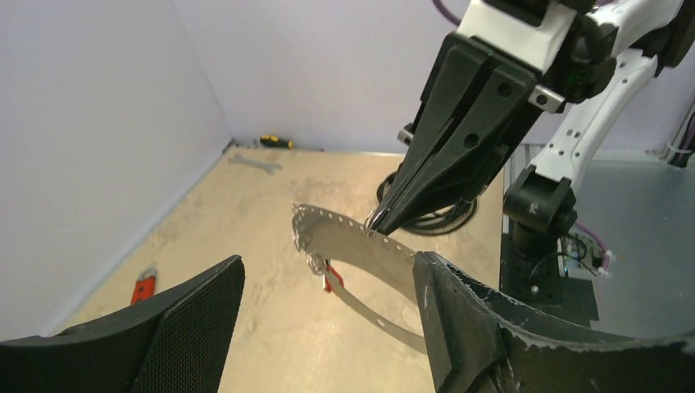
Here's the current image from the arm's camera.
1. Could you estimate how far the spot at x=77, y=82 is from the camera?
63.2 cm
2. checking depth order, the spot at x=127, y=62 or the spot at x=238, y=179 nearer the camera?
the spot at x=127, y=62
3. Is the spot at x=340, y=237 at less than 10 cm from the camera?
no
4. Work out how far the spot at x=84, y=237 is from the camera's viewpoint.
66.6 cm
